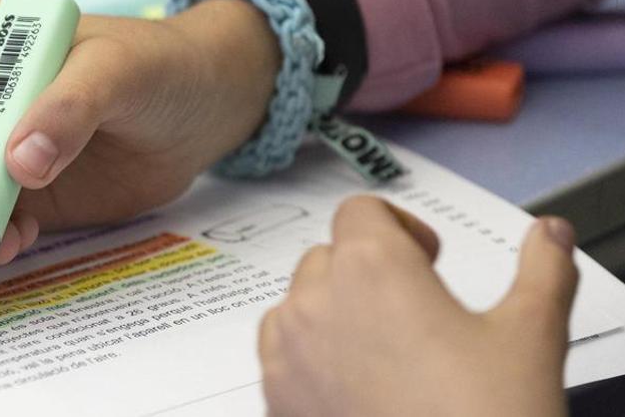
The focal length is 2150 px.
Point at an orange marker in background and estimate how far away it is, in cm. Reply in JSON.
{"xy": [474, 92], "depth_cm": 73.8}
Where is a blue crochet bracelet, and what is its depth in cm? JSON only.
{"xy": [291, 78], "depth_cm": 69.1}
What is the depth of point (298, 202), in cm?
68.7
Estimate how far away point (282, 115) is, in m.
0.694
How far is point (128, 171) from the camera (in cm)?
66.5
